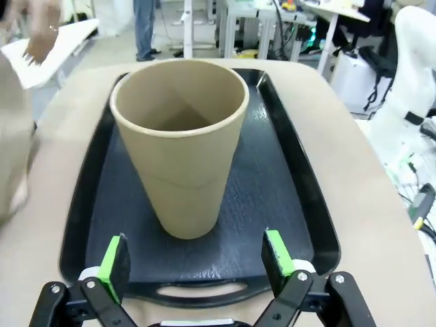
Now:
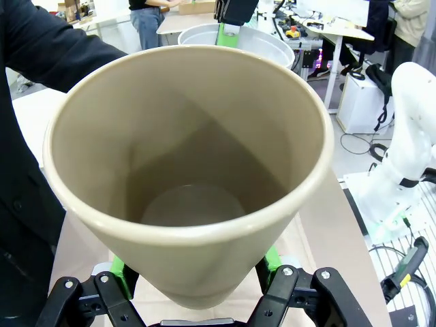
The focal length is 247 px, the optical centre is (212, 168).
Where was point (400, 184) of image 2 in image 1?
[406, 118]
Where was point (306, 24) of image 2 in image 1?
[303, 0]
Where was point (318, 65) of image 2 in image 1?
[310, 44]
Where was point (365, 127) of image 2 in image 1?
[354, 105]
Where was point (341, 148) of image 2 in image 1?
hidden
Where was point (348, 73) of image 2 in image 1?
[340, 52]
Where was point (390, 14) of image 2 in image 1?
[386, 2]
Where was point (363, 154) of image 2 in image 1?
hidden
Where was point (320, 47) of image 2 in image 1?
[314, 27]
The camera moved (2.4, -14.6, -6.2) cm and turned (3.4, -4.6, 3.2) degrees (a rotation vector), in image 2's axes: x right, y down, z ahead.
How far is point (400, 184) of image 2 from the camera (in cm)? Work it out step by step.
In image 1: (406, 118)
Lens distortion: too large to triangulate
Depth by eye ≈ 45.3 cm
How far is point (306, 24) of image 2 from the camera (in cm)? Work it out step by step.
In image 1: (303, 0)
Lens distortion: too large to triangulate
Depth by eye ≈ 158.6 cm
